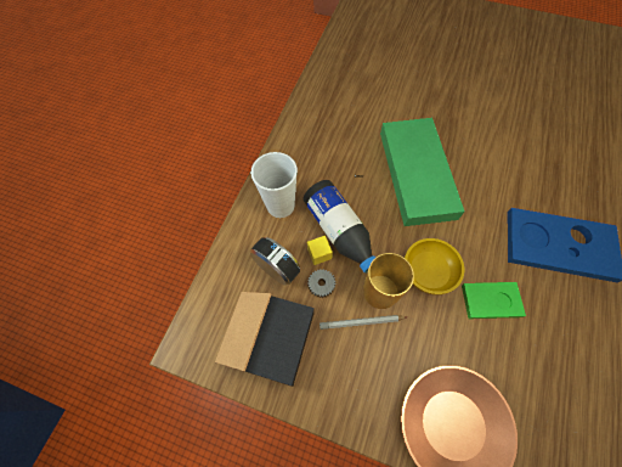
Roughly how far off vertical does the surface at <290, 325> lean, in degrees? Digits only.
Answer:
90
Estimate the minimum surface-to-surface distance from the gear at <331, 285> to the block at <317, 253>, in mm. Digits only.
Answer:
13
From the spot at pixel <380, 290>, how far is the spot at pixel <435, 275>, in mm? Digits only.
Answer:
98
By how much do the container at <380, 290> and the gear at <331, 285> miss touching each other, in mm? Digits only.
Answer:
47
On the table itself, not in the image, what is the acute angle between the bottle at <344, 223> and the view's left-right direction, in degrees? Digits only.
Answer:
59
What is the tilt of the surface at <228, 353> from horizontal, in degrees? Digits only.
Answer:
39
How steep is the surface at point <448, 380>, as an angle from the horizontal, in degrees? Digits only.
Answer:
32
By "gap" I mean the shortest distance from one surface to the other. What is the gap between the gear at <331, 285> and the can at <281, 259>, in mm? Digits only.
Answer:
19
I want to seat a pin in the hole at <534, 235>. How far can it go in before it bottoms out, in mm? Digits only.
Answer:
6
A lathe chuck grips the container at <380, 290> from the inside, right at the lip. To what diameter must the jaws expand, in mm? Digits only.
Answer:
62
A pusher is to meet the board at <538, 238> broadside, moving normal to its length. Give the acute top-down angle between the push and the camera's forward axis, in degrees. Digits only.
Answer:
12
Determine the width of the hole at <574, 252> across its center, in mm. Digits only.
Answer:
18
